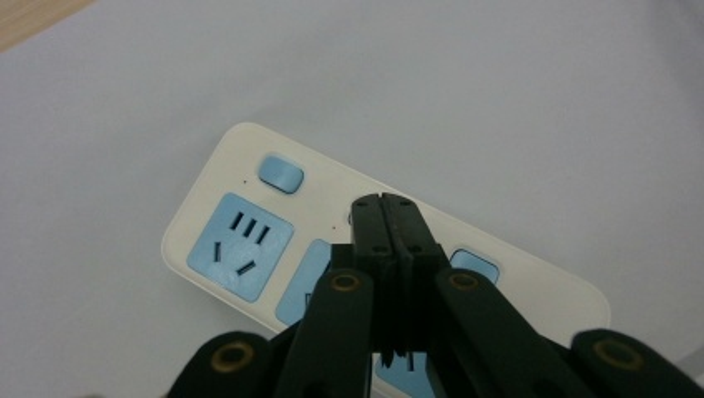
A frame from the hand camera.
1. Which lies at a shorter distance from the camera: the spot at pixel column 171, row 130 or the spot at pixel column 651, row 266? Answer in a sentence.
The spot at pixel column 651, row 266 is nearer the lens.
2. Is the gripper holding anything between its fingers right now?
No, its fingers look closed together with nothing visible between them.
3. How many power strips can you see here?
There is one power strip.
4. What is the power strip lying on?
The power strip is lying on a plain pale grey or white surface.
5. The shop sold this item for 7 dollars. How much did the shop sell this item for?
7 dollars
